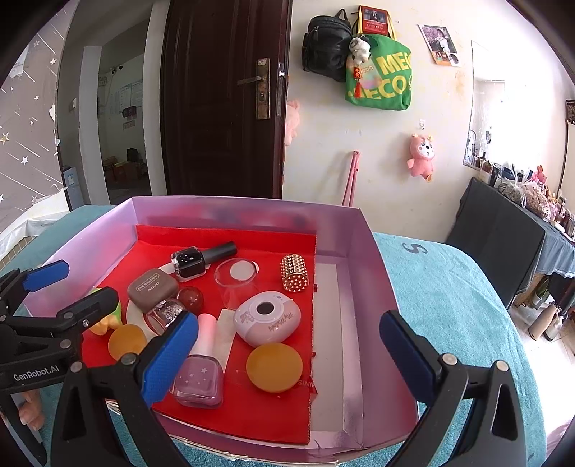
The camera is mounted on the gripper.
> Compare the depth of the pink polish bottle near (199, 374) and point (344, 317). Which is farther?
Point (344, 317)
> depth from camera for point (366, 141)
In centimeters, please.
99.0 cm
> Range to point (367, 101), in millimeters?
779 mm
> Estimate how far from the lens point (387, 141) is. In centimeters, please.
96.6 cm
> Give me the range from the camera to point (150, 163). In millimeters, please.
1226 mm
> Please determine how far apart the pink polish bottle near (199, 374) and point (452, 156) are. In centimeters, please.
142.1 cm
